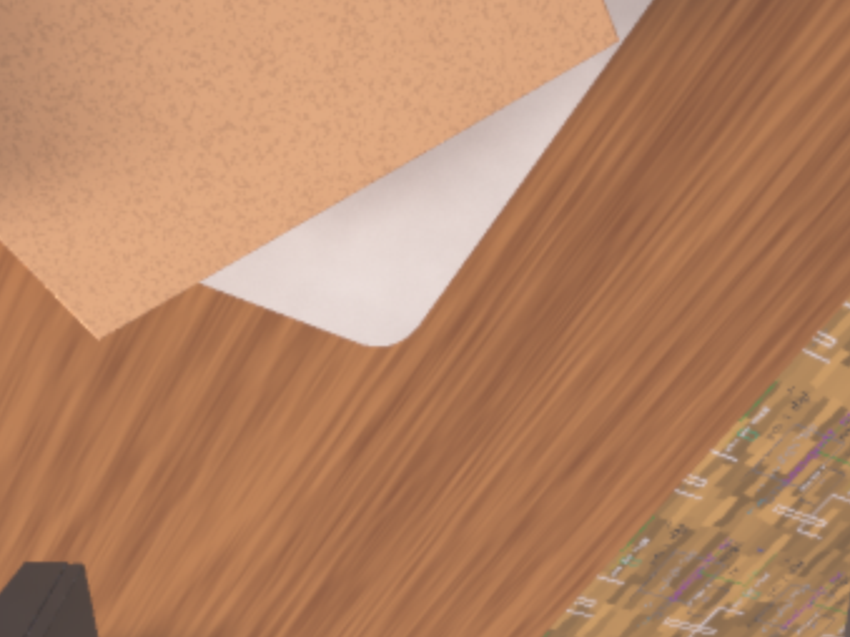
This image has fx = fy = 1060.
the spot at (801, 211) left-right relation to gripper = Right
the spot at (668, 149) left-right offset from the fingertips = Right: 7 centimetres
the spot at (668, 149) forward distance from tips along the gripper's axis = 24 centimetres
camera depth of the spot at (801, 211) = 38 centimetres
